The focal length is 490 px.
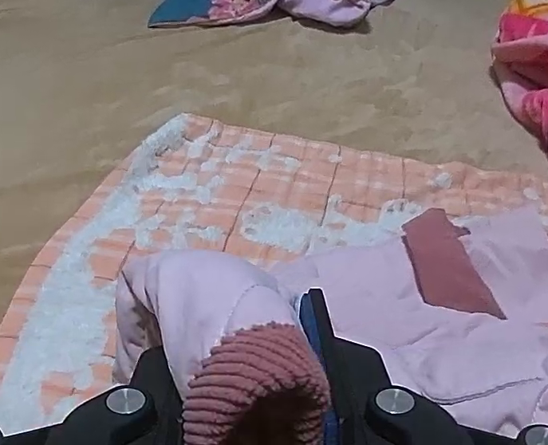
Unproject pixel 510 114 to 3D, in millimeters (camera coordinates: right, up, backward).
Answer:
(386, 170, -718)

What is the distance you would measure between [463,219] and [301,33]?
0.547 metres

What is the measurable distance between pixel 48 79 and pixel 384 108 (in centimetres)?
50.7

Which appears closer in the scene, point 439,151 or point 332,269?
point 332,269

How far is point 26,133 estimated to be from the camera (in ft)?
1.821

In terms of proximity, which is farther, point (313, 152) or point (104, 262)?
point (313, 152)

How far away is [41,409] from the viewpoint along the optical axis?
0.958 feet

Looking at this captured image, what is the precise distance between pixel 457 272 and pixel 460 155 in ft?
0.915

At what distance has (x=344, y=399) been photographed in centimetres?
8.2

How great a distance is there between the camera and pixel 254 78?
28.13 inches

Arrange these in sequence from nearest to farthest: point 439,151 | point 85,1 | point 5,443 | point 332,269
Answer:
point 5,443 < point 332,269 < point 439,151 < point 85,1

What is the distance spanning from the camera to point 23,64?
71.1 centimetres

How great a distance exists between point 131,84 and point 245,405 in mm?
674

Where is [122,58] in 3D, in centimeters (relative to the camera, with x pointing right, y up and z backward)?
(-24.8, 26.7, -74.6)

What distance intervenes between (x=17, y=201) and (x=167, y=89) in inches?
11.59

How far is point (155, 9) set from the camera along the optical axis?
95.5cm

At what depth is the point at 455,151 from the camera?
0.607m

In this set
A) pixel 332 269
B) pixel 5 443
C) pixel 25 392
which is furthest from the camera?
pixel 332 269

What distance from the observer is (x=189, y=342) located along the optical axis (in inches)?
3.39

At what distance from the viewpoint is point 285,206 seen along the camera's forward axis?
48.0 centimetres

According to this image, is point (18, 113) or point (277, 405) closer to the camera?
point (277, 405)

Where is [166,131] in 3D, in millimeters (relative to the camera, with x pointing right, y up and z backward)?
(-120, 101, -532)

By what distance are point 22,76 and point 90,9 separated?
354mm
